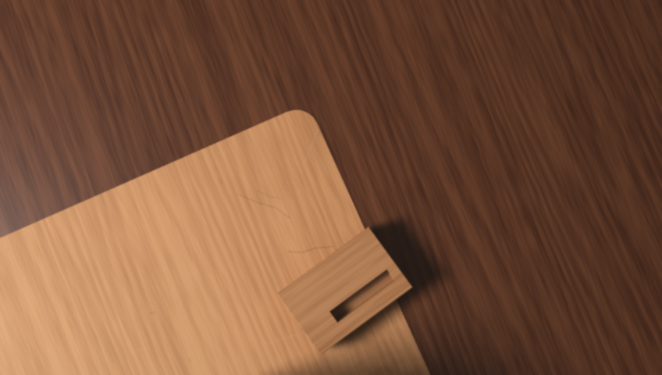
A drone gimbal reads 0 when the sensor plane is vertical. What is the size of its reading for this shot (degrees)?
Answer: About 85 degrees
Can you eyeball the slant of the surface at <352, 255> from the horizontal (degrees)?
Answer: About 0 degrees
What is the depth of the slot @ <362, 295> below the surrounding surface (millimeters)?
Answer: About 12 millimeters
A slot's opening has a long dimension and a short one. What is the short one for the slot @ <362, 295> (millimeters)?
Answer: About 8 millimeters
